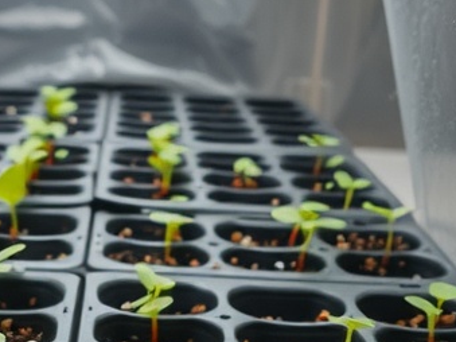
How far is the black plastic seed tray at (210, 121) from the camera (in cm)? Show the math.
Opposite edges: (107, 124), (341, 141)
Physical span: about 14.3 cm
Apparent span = sqrt((341 - 107)^2 + (141 - 124)^2) = 235 px
Focal length: about 1060 px
Depth = focal length * physical span / apparent span = 1060 * 14.3 / 235 = 64.5 cm
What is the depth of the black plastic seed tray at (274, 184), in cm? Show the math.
Opposite edges: (96, 176), (380, 180)
Physical span: about 13.1 cm
Apparent span = sqrt((380 - 96)^2 + (180 - 176)^2) = 284 px
Depth = focal length * physical span / apparent span = 1060 * 13.1 / 284 = 48.9 cm
